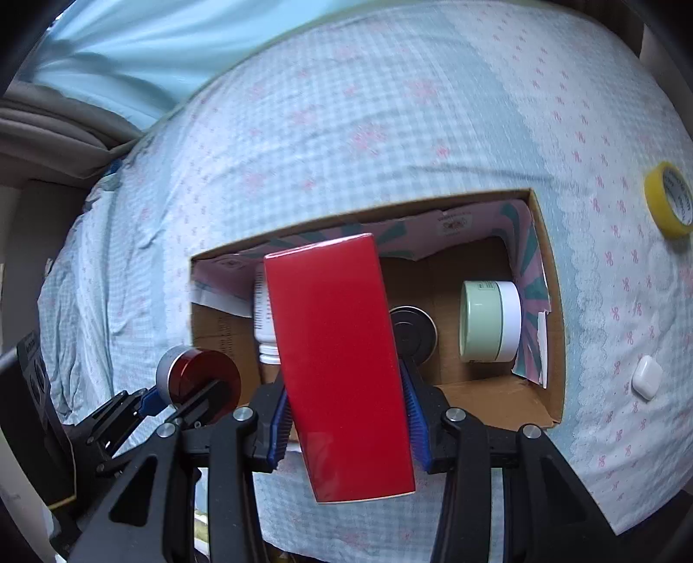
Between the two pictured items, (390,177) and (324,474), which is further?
(390,177)

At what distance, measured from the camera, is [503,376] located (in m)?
0.202

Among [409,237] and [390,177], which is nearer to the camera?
[409,237]

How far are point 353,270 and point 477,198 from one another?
119mm

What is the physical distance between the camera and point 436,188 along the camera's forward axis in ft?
0.778

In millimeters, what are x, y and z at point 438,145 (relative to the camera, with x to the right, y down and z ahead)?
(96, -158, 234)

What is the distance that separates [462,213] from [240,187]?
0.296m

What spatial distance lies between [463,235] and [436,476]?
24.2 cm

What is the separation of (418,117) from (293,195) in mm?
174

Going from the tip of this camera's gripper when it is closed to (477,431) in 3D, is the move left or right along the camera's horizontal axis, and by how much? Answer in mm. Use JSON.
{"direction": "right", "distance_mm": 37}

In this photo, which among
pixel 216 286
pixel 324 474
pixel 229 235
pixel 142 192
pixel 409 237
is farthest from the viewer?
pixel 142 192

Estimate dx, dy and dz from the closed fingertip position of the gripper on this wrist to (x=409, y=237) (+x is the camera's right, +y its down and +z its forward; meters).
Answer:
(0.045, -0.081, 0.063)

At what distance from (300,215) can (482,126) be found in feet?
0.761

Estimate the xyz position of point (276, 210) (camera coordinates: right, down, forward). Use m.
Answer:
(-0.085, -0.103, 0.301)

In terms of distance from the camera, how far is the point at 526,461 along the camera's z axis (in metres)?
0.051

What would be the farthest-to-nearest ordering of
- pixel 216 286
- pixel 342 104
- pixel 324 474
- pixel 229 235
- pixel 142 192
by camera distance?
1. pixel 142 192
2. pixel 229 235
3. pixel 342 104
4. pixel 216 286
5. pixel 324 474

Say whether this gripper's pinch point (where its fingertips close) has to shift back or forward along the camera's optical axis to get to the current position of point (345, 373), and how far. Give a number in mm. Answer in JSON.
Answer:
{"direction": "back", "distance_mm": 49}

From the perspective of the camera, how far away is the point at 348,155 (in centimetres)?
27.1

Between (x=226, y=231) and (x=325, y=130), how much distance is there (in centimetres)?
18.6

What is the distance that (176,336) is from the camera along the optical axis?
0.365 metres

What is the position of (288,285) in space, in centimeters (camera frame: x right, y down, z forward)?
(-1.8, -0.3, 7.9)

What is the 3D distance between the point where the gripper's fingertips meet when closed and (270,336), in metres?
0.138

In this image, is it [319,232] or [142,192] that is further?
[142,192]

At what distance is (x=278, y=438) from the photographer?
0.230ft

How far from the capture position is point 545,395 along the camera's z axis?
0.135m

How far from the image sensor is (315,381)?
80 millimetres

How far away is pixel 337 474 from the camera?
79mm
